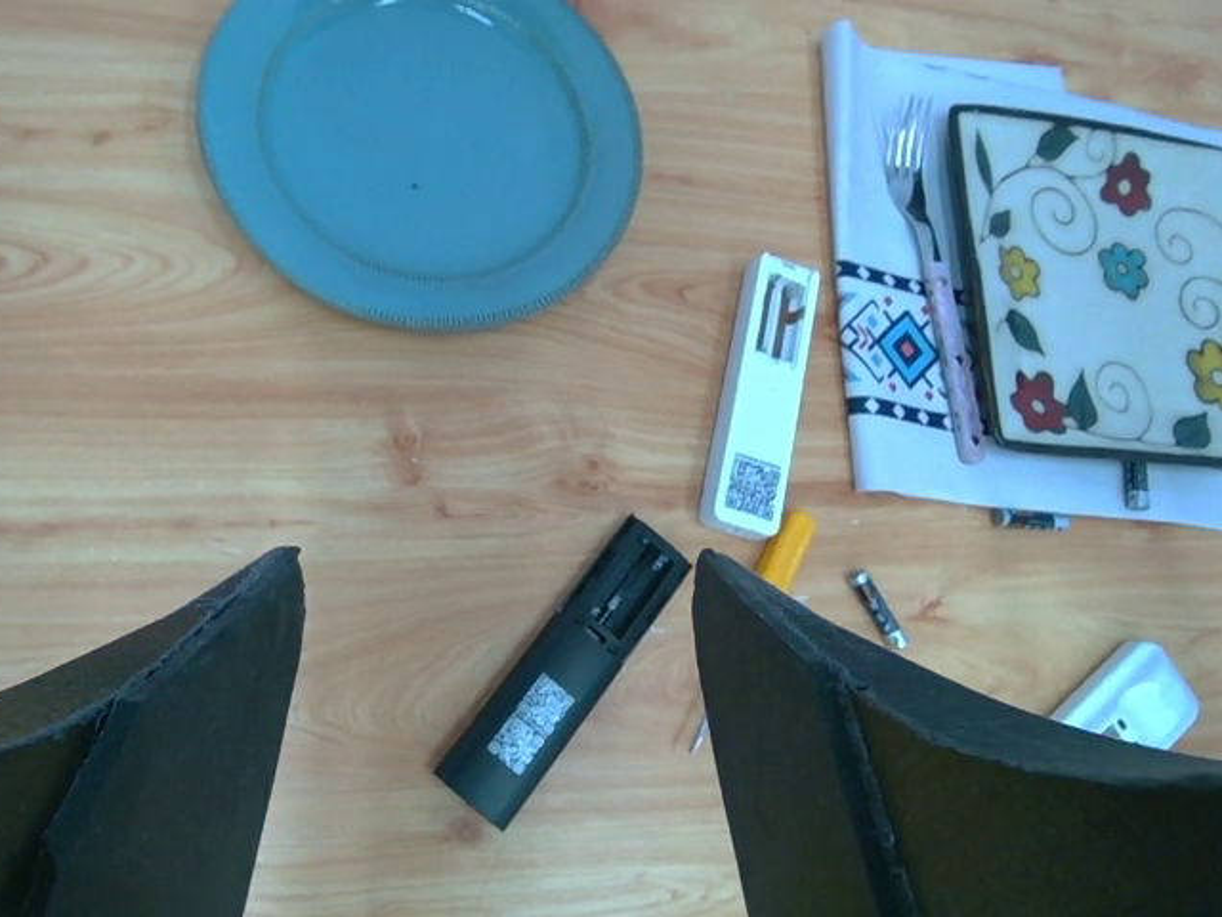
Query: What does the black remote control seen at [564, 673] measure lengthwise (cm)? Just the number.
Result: 14.8
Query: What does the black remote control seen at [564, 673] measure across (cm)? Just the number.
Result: 3.9
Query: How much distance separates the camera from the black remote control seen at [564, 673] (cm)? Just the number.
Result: 36.6
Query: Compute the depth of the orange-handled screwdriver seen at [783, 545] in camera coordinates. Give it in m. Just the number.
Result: 0.407
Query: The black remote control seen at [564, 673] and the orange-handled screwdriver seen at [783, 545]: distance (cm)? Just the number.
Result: 13.0
